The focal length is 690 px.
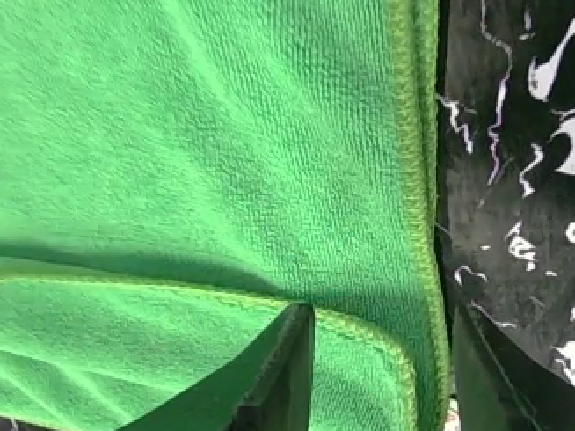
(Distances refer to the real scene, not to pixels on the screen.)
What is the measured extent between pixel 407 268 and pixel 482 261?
2.0 centimetres

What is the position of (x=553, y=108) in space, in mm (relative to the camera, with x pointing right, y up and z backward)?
(58, 24, -146)

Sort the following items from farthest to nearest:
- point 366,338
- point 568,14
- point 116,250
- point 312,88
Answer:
point 116,250, point 366,338, point 312,88, point 568,14

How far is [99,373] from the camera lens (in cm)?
24.4

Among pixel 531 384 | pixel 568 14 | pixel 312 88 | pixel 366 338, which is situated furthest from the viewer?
pixel 366 338

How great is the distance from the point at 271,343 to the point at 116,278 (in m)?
0.105

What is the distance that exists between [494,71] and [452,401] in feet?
0.343

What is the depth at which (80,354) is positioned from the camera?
23.8 centimetres

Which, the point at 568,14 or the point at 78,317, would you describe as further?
the point at 78,317

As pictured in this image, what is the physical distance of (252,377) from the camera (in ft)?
0.339

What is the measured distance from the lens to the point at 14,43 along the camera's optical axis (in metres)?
0.196

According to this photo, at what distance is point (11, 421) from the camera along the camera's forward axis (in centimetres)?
31.5

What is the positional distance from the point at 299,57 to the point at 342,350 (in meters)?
0.080

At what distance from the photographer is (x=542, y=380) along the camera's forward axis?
95mm

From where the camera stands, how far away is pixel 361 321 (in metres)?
0.180

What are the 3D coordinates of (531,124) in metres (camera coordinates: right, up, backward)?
(0.055, 0.021, -0.150)

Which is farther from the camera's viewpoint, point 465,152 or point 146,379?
point 146,379

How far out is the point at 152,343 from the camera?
0.222m

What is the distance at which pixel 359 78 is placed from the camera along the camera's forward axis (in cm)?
15.3

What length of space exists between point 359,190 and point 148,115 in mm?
61

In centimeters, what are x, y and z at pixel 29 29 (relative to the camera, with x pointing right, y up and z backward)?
(-6.7, 4.9, -19.1)

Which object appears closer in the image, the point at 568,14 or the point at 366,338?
the point at 568,14

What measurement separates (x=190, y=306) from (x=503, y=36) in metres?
0.116
